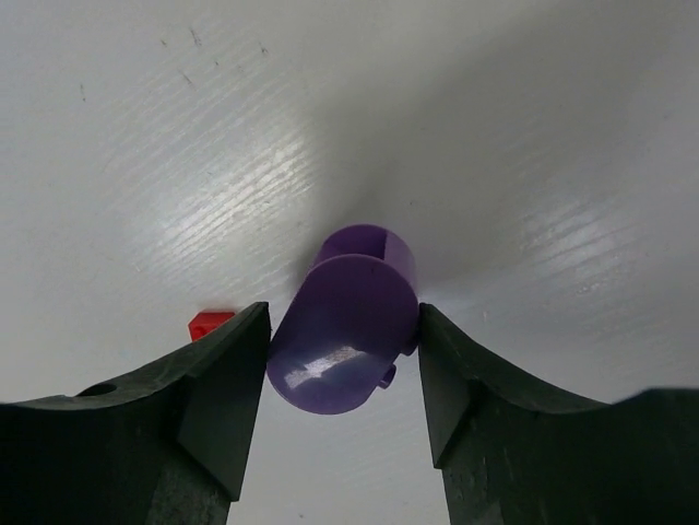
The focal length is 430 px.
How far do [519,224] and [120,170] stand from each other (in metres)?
0.145

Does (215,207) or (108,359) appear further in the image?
(108,359)

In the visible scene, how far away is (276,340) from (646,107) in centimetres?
13.6

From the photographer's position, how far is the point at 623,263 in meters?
0.149

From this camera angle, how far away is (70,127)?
152 mm

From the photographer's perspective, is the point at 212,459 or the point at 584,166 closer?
the point at 212,459

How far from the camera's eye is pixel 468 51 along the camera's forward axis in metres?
0.130

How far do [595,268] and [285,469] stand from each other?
0.530ft

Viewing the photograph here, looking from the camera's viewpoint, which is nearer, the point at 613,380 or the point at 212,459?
the point at 212,459

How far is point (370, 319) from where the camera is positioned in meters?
0.128

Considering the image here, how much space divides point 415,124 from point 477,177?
1.08 inches

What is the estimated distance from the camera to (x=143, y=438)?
0.063m

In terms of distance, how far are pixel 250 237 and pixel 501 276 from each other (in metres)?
0.094

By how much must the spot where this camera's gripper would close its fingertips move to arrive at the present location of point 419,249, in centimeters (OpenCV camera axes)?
(2.8, -2.2, 0.6)

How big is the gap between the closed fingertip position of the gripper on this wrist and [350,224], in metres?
0.032

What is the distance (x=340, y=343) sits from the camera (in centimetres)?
13.0

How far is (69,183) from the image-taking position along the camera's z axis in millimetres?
160

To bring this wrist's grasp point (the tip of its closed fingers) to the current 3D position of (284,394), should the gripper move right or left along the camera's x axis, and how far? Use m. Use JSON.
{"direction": "left", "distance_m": 0.018}

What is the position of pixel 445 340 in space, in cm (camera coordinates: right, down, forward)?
(2.2, 2.0, 10.7)

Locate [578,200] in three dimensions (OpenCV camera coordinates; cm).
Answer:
(7.4, -2.0, 14.3)

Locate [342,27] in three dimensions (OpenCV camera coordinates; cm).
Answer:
(-0.5, -7.1, 13.2)

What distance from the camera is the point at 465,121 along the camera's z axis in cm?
13.8

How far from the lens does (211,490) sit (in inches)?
3.58

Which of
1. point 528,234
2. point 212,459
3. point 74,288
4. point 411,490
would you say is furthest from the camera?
point 411,490

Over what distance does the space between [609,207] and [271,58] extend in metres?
0.122

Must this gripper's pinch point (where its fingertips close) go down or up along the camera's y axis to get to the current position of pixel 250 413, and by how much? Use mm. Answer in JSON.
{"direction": "down", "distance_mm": 26}

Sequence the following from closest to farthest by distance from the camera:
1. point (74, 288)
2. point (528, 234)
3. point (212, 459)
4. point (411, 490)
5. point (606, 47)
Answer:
point (212, 459)
point (606, 47)
point (528, 234)
point (74, 288)
point (411, 490)
